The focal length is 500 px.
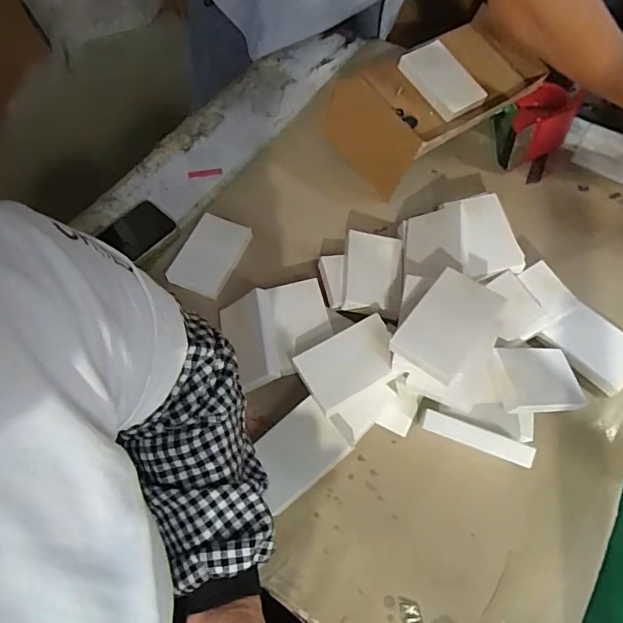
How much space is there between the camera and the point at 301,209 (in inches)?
28.74

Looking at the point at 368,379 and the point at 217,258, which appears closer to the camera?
the point at 368,379

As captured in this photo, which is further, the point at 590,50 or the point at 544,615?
the point at 590,50

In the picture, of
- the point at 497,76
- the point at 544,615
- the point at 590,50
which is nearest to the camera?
the point at 544,615

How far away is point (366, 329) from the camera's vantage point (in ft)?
1.806

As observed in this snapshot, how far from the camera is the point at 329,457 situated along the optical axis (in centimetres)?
51.6

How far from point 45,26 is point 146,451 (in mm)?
2363

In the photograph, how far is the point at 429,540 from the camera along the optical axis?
0.524m

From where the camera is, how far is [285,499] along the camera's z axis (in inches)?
20.07

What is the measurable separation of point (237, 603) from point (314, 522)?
197 mm

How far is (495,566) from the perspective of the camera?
0.510 m

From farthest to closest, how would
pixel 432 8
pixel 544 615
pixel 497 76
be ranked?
1. pixel 432 8
2. pixel 497 76
3. pixel 544 615

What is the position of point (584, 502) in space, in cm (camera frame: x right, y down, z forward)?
(29.3, 20.6, 53.5)

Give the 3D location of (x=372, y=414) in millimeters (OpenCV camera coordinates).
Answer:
(66, 113, 543)

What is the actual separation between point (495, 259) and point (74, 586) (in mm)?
539

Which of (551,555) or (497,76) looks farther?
(497,76)

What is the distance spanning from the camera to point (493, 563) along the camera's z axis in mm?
512

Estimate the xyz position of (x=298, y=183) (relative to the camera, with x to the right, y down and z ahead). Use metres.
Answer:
(-0.019, -0.194, 0.755)

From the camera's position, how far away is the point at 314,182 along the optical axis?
2.463 ft

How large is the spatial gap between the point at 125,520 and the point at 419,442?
0.398 metres

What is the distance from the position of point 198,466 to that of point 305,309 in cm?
27.8

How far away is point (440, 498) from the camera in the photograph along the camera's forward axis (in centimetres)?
54.3

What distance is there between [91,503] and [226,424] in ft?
0.545
